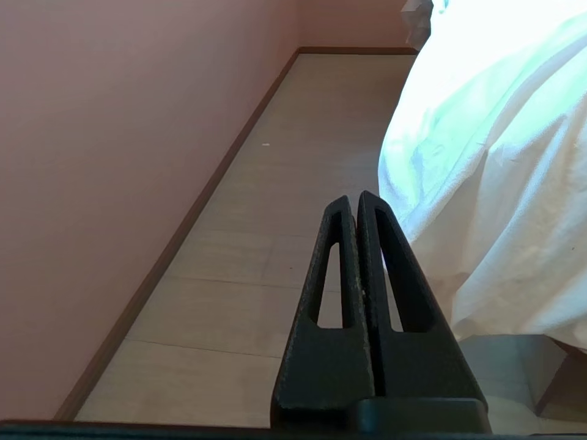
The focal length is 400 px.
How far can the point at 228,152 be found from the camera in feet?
4.898

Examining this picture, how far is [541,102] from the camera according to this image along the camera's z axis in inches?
12.25

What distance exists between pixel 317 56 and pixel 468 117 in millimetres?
2108

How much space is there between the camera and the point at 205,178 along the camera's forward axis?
1334 millimetres

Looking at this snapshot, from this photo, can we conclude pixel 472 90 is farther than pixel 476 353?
No

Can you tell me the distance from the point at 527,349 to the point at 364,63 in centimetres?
183.7

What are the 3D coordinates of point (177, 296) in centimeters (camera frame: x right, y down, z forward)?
(-30.1, 20.1, 105.3)

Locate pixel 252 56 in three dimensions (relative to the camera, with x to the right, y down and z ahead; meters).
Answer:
(-0.163, -0.667, 1.635)

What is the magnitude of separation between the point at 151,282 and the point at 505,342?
86.9cm

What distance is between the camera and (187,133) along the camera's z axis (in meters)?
1.194

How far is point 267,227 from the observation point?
4.070 feet

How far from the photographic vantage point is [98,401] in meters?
0.846

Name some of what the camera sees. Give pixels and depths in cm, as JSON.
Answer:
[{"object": "bed", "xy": [551, 367], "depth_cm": 62.7}]

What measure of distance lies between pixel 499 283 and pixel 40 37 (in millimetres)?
793

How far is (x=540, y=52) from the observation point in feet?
1.117

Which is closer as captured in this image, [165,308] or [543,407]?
[543,407]

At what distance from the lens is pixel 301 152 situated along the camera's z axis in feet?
5.193

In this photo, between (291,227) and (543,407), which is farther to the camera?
(291,227)
